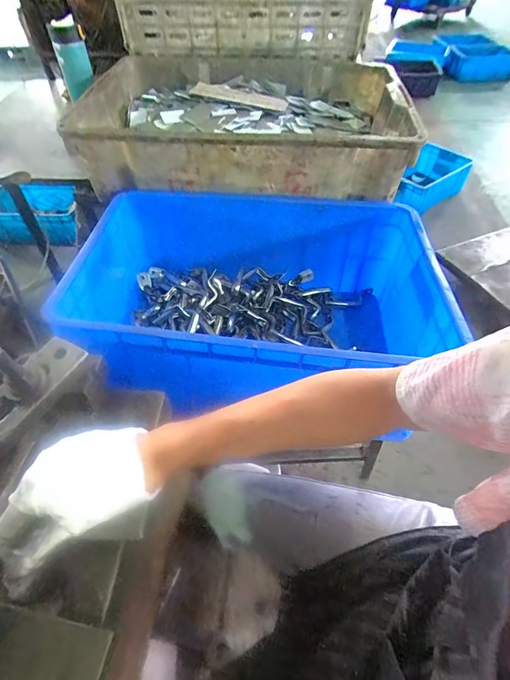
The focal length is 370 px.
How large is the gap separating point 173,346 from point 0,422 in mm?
185

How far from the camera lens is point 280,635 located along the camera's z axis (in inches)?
17.32

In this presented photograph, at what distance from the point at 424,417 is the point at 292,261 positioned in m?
0.517

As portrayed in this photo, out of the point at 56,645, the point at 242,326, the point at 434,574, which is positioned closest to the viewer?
the point at 56,645

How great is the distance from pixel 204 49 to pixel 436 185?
4.553 feet

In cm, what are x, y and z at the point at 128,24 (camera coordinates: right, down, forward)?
(-27.3, -68.3, 80.1)

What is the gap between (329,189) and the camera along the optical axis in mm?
654

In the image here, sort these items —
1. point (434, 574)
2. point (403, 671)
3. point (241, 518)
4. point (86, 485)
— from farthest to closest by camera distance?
point (241, 518)
point (434, 574)
point (403, 671)
point (86, 485)

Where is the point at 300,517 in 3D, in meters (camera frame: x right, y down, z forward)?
(0.059, 0.230, 0.481)

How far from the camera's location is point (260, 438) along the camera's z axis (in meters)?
0.278

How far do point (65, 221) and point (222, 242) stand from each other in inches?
53.35

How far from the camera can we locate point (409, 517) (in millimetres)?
439

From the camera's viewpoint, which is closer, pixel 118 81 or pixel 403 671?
pixel 403 671

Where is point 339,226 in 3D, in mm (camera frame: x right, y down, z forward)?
(154, -207, 675)

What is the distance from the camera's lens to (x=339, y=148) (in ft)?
1.861

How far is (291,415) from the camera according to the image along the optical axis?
0.919ft

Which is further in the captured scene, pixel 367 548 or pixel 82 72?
pixel 82 72

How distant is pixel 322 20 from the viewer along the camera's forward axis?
0.816 m

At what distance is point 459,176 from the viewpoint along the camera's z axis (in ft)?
6.039

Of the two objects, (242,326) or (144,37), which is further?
(144,37)

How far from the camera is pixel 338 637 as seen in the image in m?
0.378

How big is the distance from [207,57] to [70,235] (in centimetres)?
124.7

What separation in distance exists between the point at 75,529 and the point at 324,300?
1.995 ft
